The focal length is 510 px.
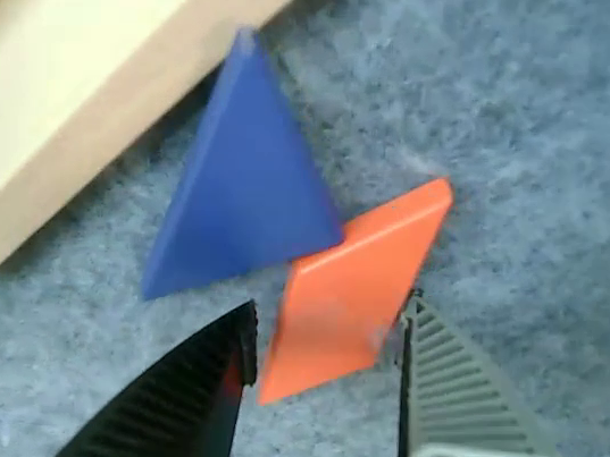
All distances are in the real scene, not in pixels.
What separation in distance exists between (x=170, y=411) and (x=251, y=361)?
1.21 inches

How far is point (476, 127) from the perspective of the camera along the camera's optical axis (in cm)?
9.7

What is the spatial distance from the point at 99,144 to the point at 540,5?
0.077 metres

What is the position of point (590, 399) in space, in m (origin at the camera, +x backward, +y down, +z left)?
(-0.144, 0.048, -0.079)

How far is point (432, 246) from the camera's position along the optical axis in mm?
113

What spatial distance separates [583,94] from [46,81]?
3.70 inches

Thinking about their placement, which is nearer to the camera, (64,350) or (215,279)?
(215,279)

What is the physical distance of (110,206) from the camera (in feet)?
0.350

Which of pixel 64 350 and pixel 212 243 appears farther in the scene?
pixel 64 350

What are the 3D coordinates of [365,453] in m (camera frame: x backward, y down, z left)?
(-0.162, 0.071, -0.019)

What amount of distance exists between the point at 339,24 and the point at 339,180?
2.9 cm

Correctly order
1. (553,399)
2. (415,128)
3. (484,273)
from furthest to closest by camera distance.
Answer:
(553,399)
(484,273)
(415,128)

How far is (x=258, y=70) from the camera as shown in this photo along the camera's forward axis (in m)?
0.078

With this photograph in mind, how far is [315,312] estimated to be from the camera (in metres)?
0.111

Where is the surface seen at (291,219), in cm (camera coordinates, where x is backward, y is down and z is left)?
(-9.6, -0.2, 0.3)

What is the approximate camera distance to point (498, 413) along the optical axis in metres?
0.086

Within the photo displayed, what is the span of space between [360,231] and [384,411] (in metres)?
0.071

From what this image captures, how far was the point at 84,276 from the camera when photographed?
0.386 ft

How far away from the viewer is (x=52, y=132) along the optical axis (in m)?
0.094

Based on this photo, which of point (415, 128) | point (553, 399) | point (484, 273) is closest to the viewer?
point (415, 128)

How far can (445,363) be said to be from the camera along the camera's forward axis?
0.098 m

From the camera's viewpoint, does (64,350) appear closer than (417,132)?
No

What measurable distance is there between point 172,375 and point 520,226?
0.255 feet
